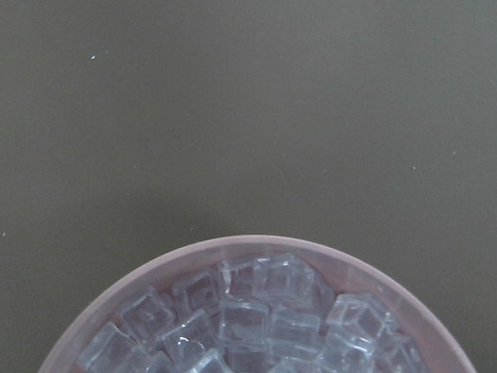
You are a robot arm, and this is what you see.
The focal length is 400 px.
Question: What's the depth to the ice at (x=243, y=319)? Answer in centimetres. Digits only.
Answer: 19.8

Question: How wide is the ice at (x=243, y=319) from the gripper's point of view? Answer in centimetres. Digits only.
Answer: 2.3

